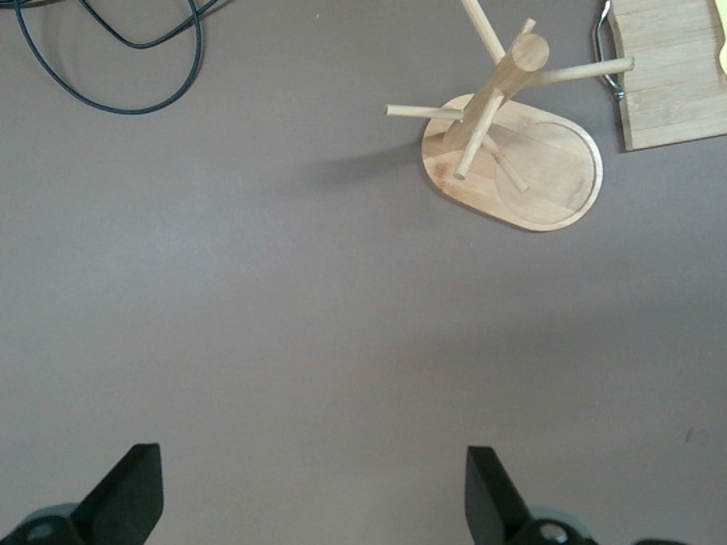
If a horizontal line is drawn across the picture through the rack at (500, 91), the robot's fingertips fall below it.
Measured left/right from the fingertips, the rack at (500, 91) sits 12.5 centimeters to the right.
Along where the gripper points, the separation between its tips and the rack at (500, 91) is 23.5 centimeters.
